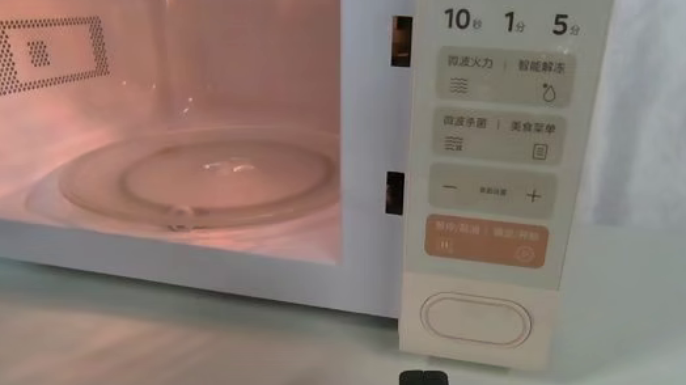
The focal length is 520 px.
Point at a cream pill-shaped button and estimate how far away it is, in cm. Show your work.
Location: (475, 318)
Edges: (420, 313), (532, 326)
Apparent size = √((532 − 420)² + (326 − 313)²) = 113 px
True size ≈ 5.8 cm
Distance from the camera = focal length × true size / apparent size = 520 × 5.8 / 113 = 26.7 cm
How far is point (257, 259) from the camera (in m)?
0.29
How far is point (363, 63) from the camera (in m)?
0.23
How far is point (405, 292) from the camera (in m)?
0.27
